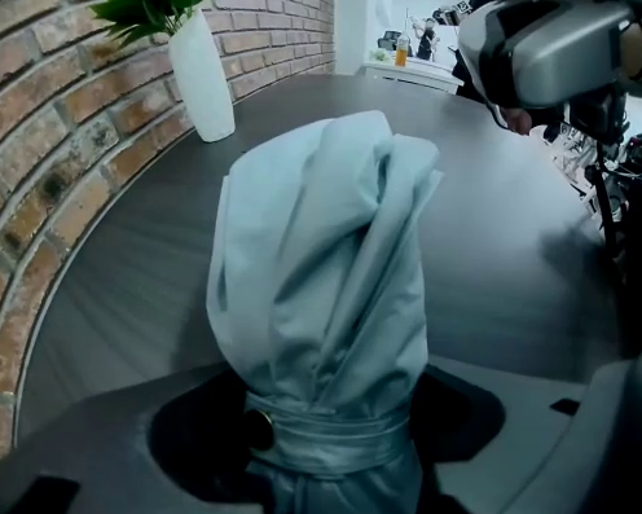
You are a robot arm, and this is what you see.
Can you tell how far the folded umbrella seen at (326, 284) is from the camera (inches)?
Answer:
Somewhere near 2.5 inches.
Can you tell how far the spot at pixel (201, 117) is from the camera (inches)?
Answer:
Somewhere near 9.5 inches.
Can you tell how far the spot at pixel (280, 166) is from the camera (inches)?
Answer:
Somewhere near 2.8 inches.
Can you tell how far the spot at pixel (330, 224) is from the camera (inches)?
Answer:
Somewhere near 2.4 inches.
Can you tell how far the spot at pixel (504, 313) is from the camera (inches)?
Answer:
Somewhere near 4.7 inches.
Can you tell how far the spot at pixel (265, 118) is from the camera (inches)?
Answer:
Somewhere near 12.8 inches.
